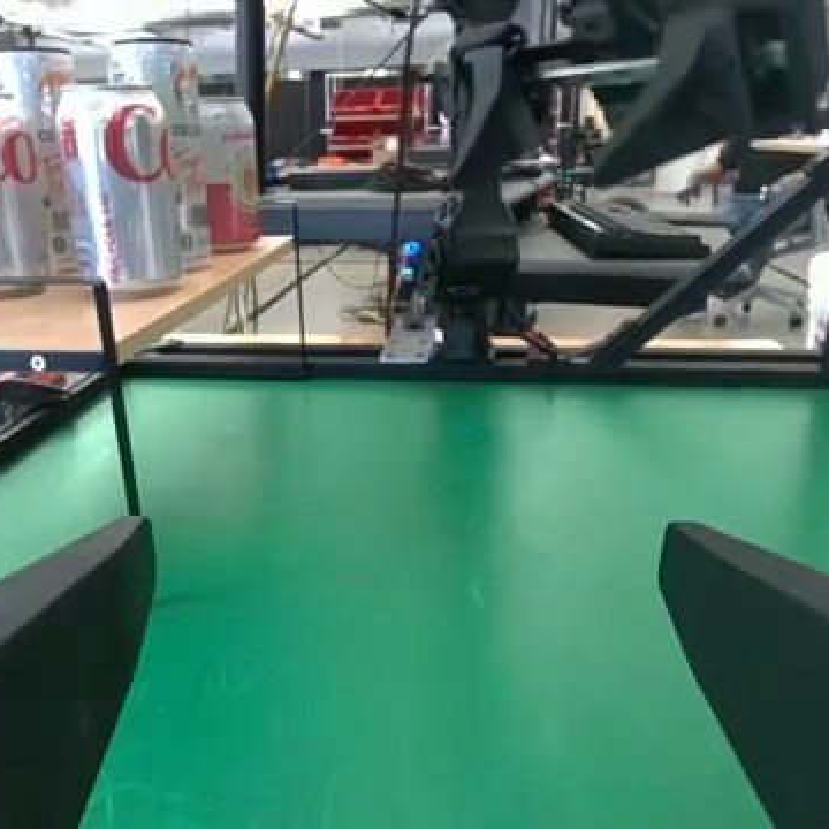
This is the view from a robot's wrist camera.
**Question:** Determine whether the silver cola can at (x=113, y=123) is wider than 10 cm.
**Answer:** No

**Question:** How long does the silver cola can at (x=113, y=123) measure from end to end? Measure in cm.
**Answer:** Approximately 11.8 cm

